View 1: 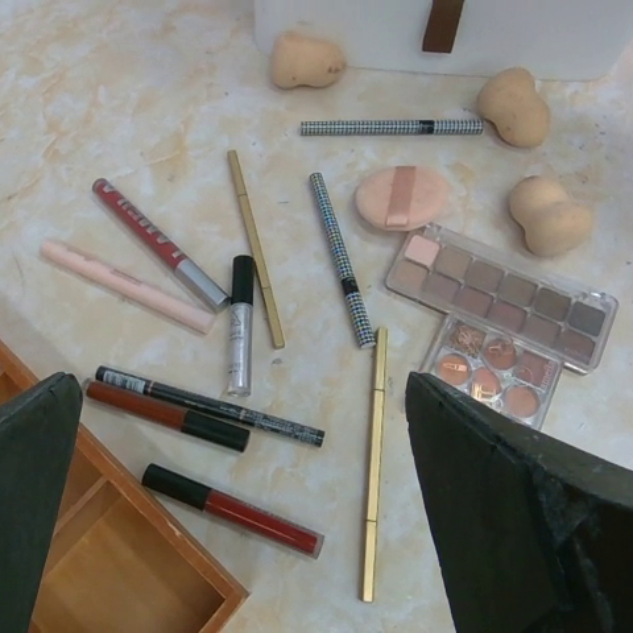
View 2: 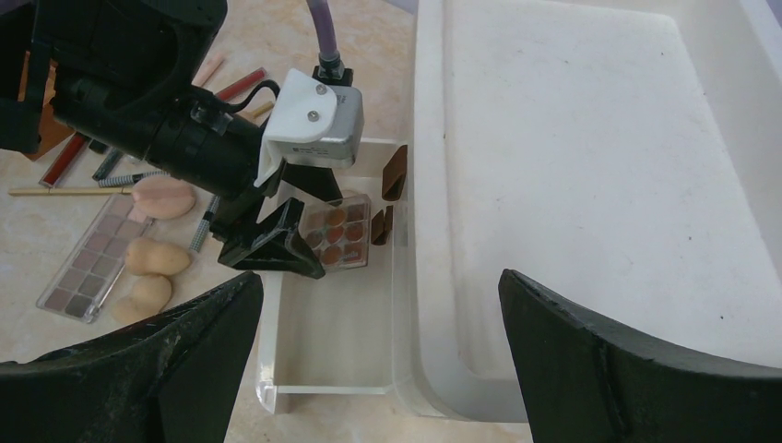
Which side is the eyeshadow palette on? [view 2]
Left.
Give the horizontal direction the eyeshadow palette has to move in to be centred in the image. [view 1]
Left.
